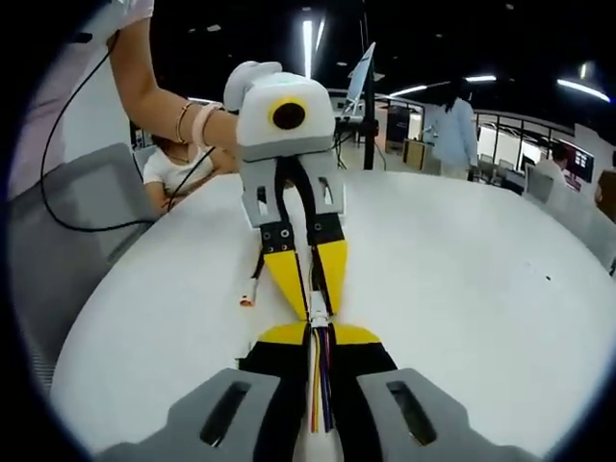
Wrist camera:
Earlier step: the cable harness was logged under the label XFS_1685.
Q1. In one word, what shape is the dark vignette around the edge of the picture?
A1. Round

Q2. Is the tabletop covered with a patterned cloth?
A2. No, the tabletop is bare and plain.

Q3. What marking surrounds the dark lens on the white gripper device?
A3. A yellow ring surrounds the dark lens.

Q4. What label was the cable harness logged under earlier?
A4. XFS_1685

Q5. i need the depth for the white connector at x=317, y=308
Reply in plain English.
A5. The white connector at x=317, y=308 has a depth from the camera of 13.2cm.

